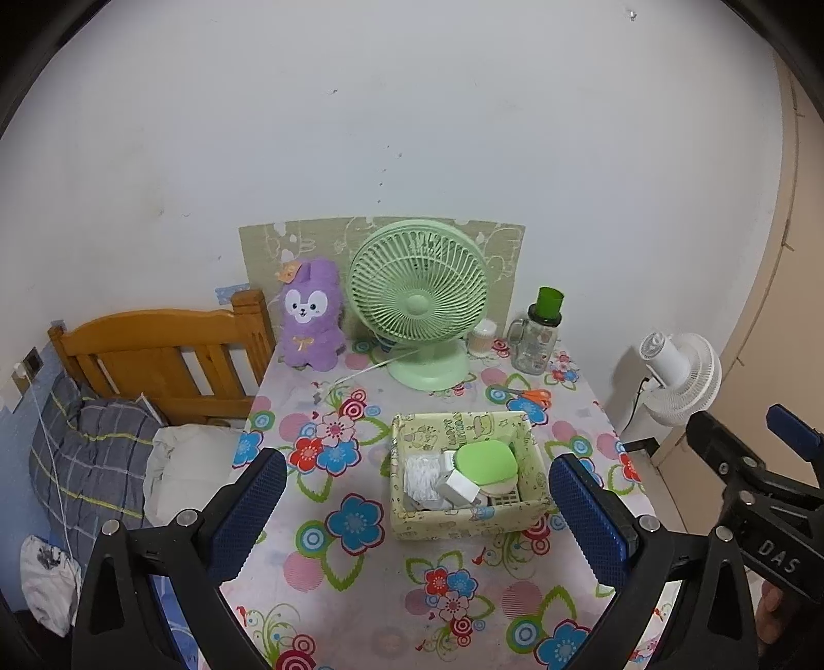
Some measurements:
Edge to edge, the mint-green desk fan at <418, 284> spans 21 cm.
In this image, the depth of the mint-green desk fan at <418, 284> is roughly 42 cm.
